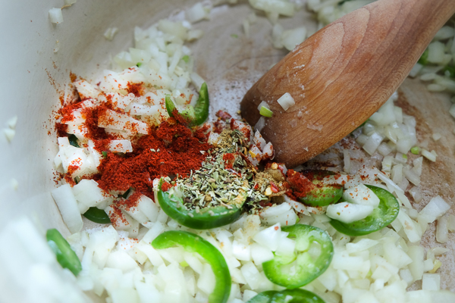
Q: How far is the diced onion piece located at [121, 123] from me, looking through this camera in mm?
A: 179 millimetres.
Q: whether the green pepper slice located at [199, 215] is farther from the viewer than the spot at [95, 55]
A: No.
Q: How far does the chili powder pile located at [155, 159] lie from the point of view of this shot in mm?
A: 175 millimetres.
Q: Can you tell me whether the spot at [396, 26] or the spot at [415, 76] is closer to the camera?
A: The spot at [396, 26].
